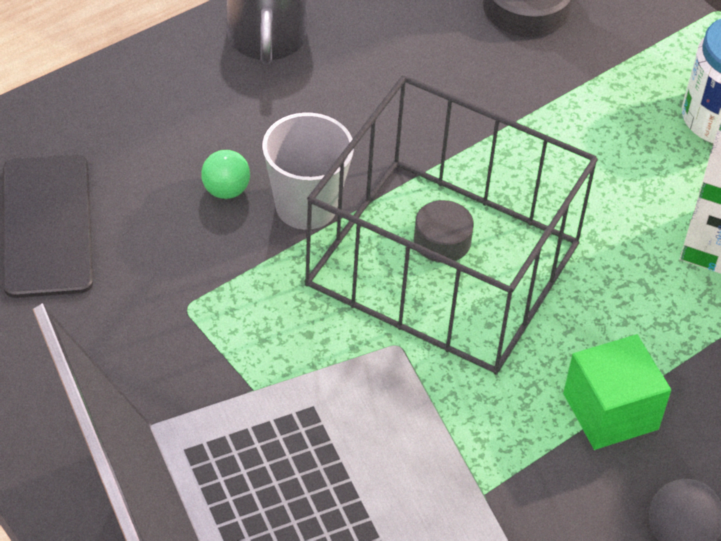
Camera distance of the cylinder seen at (444, 229) (m)?
Answer:
1.52
Please verify whether the lens is less than 2.7 meters from the cube seen at (616, 391).
Answer:
yes
What's the distance from my viewpoint to the spot at pixel (137, 399) (m)?
Answer:
1.43
distance from camera to the mug seen at (266, 27) (m)?
Answer:
1.61
Taking 3 meters as the threshold, is the ball seen at (225, 174) beyond it from the camera?
Answer:
no
Along the viewing direction, how far away is the spot at pixel (165, 458) (m)?
Answer:
1.38
